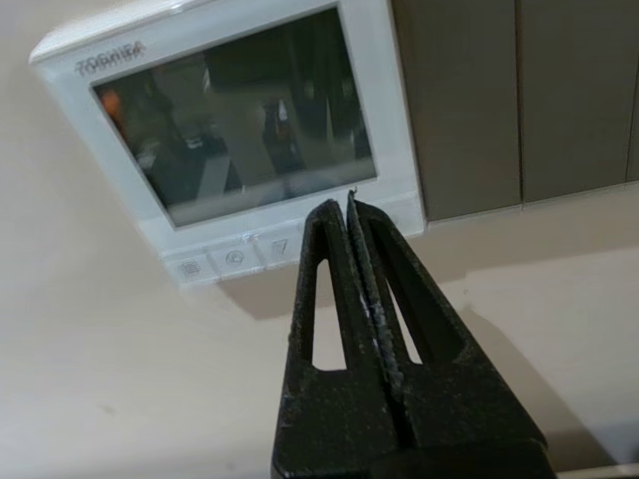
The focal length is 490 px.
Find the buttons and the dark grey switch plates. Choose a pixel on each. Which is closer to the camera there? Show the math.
Buttons: at (235, 259), depth ≈ 15.8 cm
Dark grey switch plates: at (577, 79), depth ≈ 12.0 cm
Comparison: 12.0 < 15.8
Closer to the camera: dark grey switch plates
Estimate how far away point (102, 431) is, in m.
0.27
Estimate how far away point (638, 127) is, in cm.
12.7
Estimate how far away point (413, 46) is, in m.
0.12
